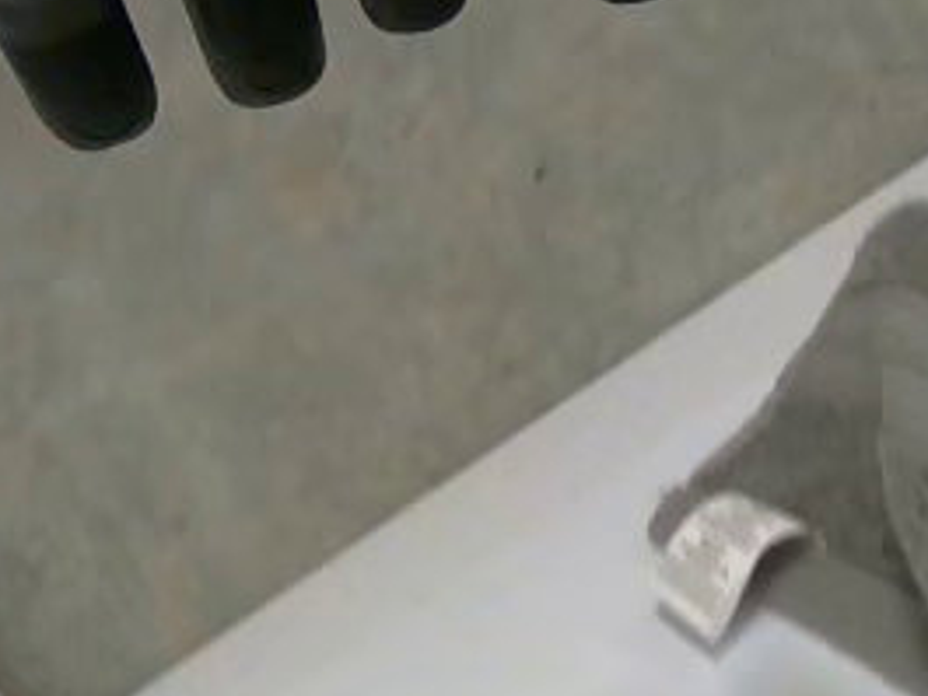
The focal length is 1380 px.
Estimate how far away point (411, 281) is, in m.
0.662
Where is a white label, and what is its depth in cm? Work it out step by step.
Pixel: (709, 568)
Edge pixels: (671, 618), (765, 504)
Size in pixels = √((765 − 671)² + (618 − 504)²) = 148 px
Actual size ≈ 3.9 cm
Depth = focal length × actual size ÷ size in pixels = 1380 × 3.9 ÷ 148 = 36.4 cm
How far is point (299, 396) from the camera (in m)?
0.662
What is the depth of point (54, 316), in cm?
63.0
